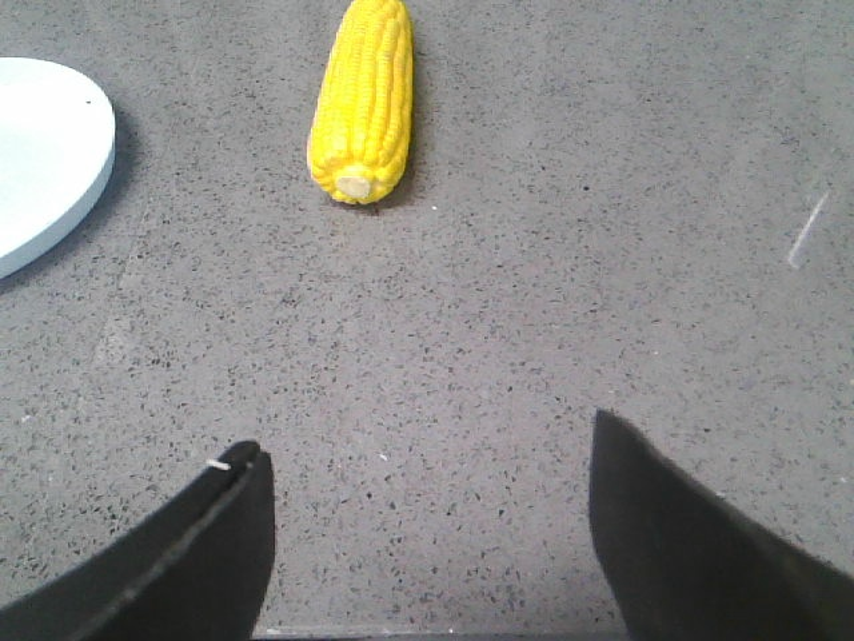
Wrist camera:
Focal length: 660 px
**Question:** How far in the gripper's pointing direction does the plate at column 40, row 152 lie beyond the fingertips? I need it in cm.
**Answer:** 28.5 cm

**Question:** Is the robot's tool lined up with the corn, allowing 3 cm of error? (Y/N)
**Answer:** N

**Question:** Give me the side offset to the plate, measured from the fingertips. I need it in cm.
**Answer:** 22.3 cm left

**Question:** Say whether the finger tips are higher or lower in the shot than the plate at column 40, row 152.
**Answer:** lower

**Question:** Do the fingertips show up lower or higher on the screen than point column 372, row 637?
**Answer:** higher

